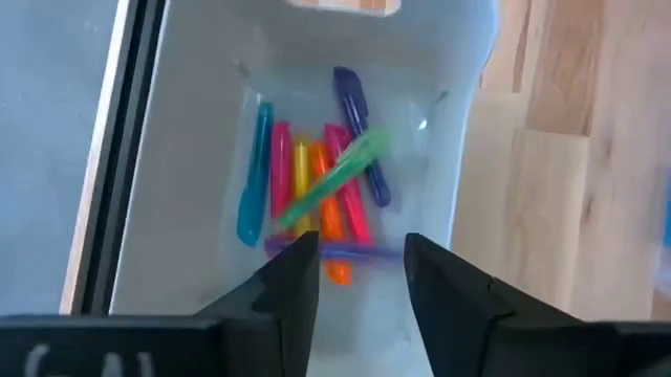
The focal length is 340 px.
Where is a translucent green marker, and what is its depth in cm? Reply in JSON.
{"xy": [369, 145], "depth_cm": 19.1}
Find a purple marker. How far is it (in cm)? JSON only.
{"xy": [346, 79], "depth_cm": 20.7}
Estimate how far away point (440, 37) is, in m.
0.158
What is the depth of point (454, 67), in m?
0.168
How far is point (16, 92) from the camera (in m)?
0.543
